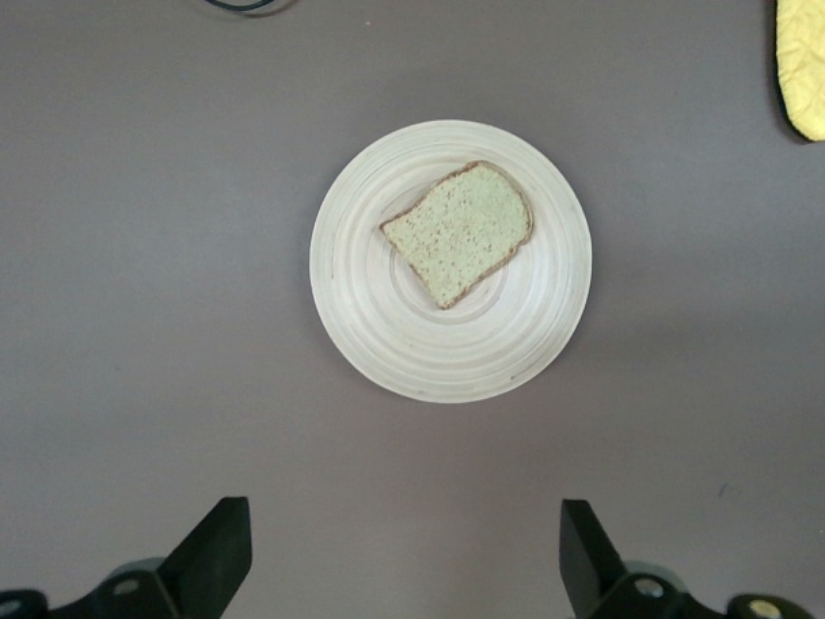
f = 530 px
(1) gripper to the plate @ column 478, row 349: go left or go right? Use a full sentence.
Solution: For alignment with the plate, the direction of travel is right.
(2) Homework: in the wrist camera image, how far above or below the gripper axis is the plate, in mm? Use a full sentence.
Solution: Aligning the fingers with the plate, as seen in the wrist camera, takes a vertical move of 4 millimeters up.
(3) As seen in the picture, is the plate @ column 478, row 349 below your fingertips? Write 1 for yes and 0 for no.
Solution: 0.
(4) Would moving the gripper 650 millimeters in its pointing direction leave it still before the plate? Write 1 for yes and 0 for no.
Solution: 0
